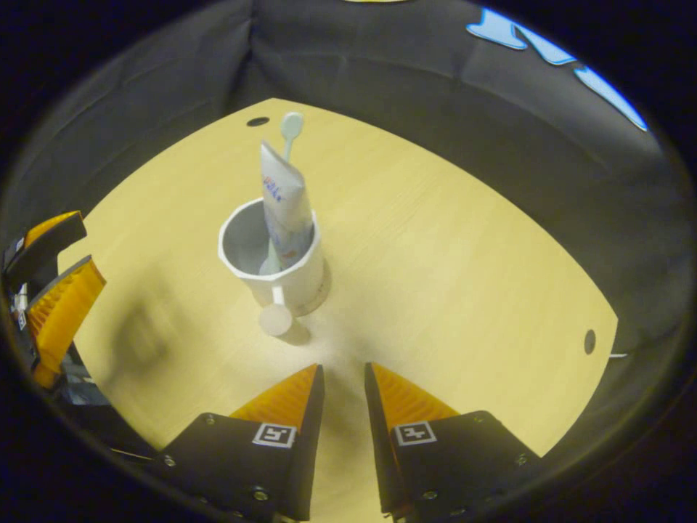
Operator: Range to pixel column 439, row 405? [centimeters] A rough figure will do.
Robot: 8 cm
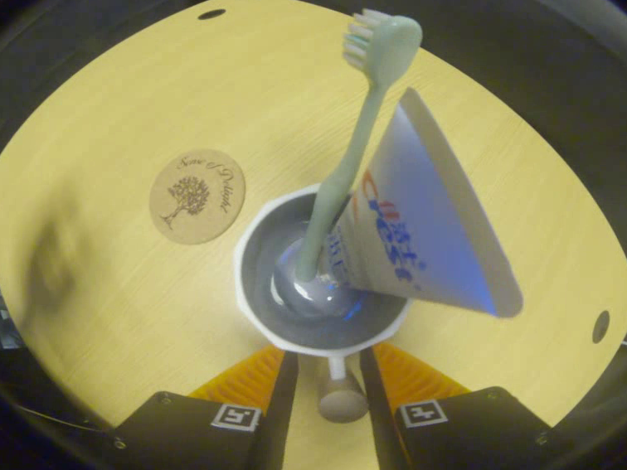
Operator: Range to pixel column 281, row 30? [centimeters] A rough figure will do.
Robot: 27 cm
